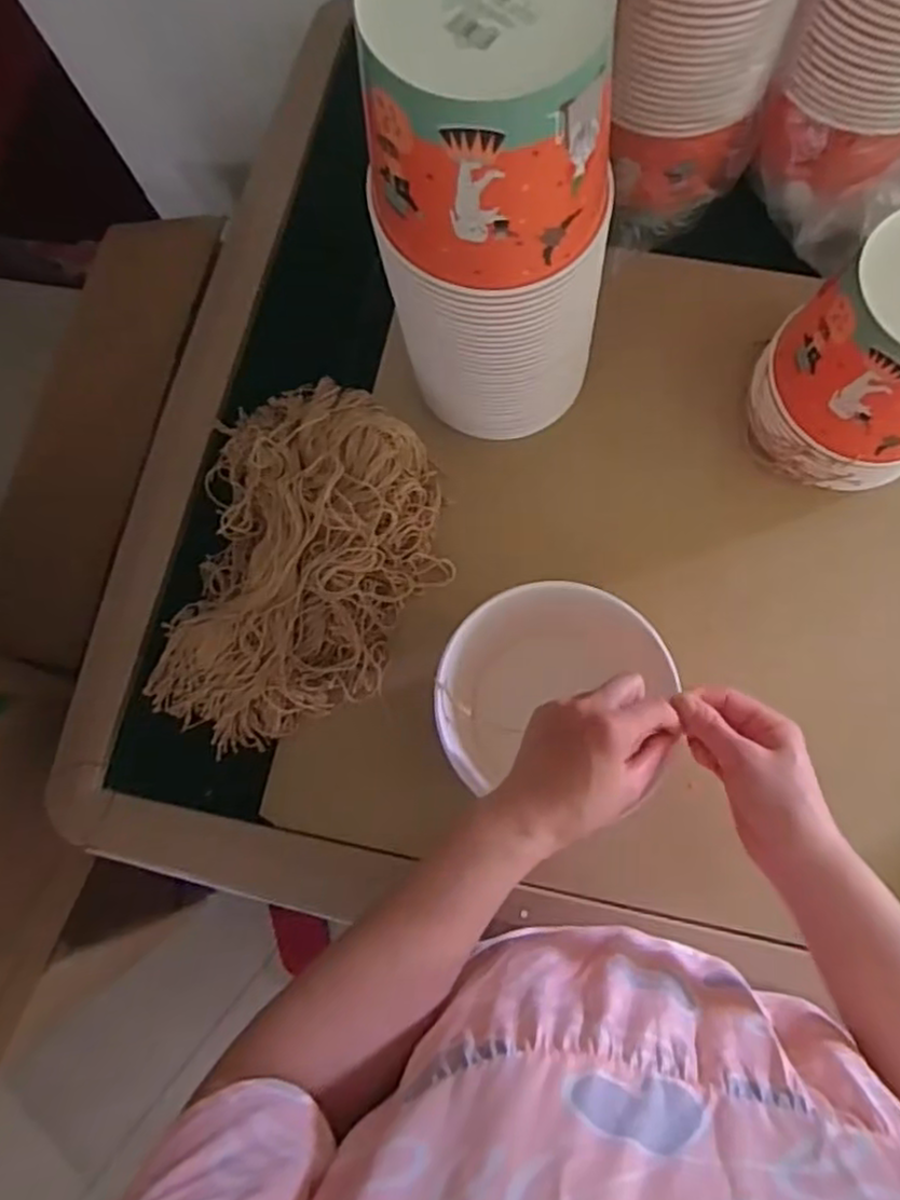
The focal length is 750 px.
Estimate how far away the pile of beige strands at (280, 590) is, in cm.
63.8
